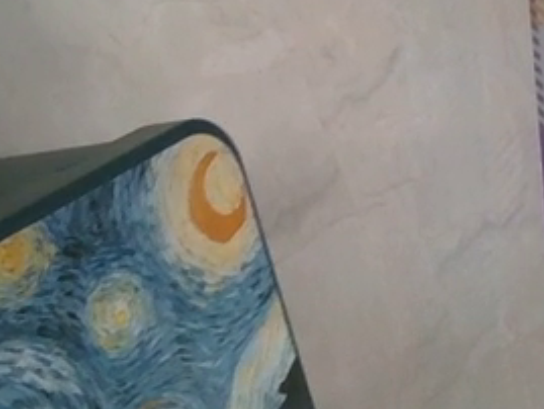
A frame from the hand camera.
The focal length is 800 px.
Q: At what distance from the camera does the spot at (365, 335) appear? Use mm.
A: roughly 375 mm
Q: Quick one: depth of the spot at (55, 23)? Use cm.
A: roughly 23.5 cm
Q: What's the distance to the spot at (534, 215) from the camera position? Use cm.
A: roughly 59.4 cm
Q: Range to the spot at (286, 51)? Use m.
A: roughly 0.335 m
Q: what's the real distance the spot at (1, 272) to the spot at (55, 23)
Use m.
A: roughly 0.127 m
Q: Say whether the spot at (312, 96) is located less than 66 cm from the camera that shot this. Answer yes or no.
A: yes
